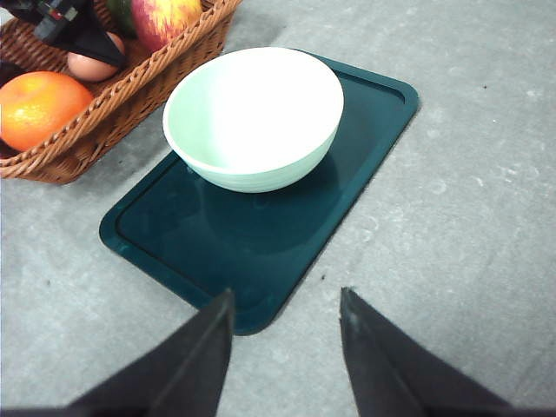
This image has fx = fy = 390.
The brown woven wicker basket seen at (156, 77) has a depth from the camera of 14.1 in.
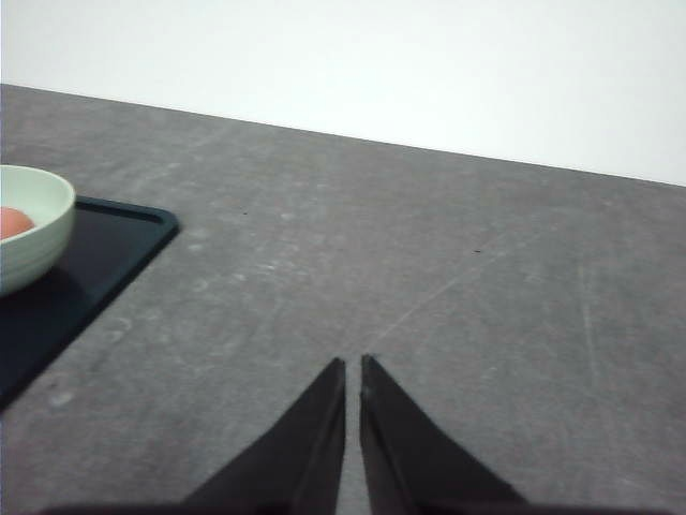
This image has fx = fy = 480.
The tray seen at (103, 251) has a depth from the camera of 15.1 in.
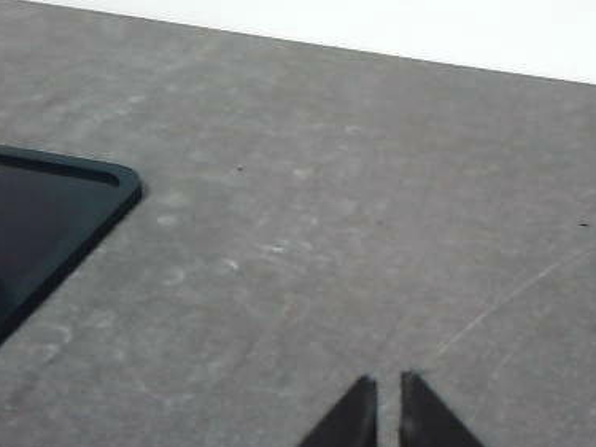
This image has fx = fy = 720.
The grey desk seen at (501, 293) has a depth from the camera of 14.7 in.
